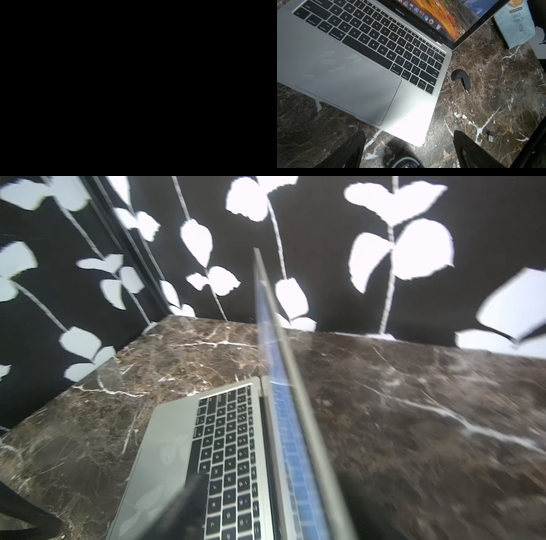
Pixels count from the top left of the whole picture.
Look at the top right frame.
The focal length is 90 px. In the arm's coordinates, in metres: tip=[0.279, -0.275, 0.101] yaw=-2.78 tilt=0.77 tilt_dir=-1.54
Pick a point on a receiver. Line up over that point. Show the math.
Receiver: at (490, 136)
Going straight down, the gripper lands at: (396, 122)
Error right in the picture ~ 0.227 m
Error up in the picture ~ -0.040 m
Picture right, in the arm's axes = (cos(yaw), sin(yaw)) = (cos(-2.78), sin(-2.78)) = (-0.935, -0.354)
Picture up, in the arm's axes = (-sin(yaw), cos(yaw)) = (0.354, -0.935)
Move = error right * picture right + error up * picture up = 0.227 * (-0.935, -0.354) + (-0.040) * (0.354, -0.935) = (-0.226, -0.043) m
New position = tip + move = (0.279, -0.275) + (-0.226, -0.043) = (0.053, -0.318) m
Distance to move = sqrt((-0.226)**2 + (-0.043)**2) = 0.230 m
Lined up to begin with (within 0.02 m)? 0.230 >= 0.02, so no
